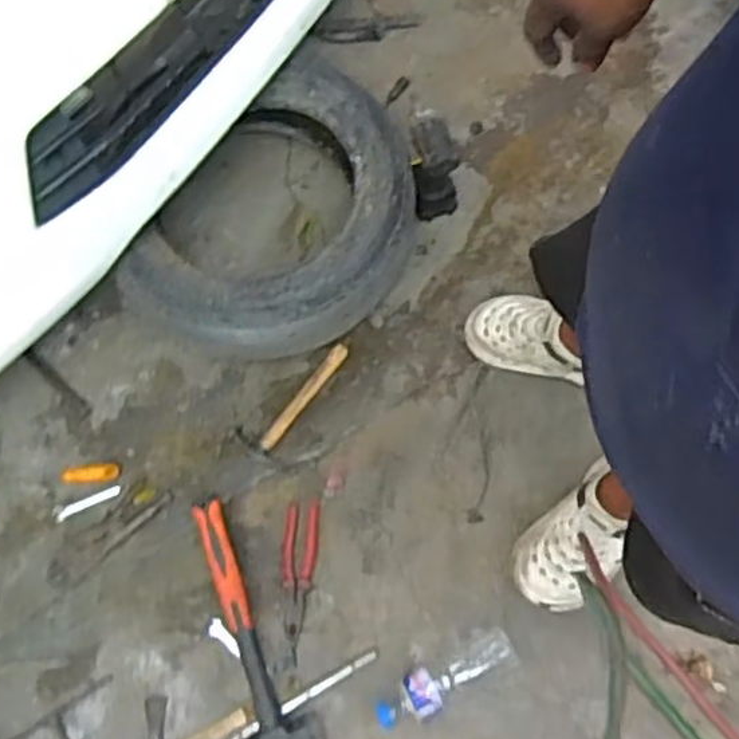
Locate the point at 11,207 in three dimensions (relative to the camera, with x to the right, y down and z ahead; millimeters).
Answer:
(-497, -232, 1167)

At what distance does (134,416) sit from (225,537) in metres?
0.27

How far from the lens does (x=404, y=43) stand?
5.153 feet

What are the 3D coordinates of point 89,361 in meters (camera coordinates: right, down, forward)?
(-0.471, -0.024, 1.453)

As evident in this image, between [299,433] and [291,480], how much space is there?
2.94 inches

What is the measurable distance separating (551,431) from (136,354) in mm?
711

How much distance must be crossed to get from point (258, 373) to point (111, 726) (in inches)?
21.57

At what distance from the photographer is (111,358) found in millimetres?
1462

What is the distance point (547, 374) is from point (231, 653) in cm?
64.5

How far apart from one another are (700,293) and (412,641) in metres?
1.12

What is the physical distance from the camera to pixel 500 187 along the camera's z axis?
1508 mm

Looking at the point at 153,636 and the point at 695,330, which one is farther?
the point at 153,636

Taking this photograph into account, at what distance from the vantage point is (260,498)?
137.8 centimetres

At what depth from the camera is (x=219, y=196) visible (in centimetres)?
151.5

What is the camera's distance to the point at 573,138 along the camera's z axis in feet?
5.03

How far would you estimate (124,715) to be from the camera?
132.1cm

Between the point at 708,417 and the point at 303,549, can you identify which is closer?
the point at 708,417

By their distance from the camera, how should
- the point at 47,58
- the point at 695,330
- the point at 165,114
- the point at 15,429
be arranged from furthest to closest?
the point at 15,429
the point at 165,114
the point at 47,58
the point at 695,330

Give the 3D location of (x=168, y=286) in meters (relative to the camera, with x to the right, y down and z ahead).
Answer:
(-0.300, -0.132, 1.269)

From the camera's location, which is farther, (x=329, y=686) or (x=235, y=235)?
(x=235, y=235)

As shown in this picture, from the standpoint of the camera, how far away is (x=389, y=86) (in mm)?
1525

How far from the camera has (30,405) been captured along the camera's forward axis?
4.666 feet

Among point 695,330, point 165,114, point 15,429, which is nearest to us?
point 695,330
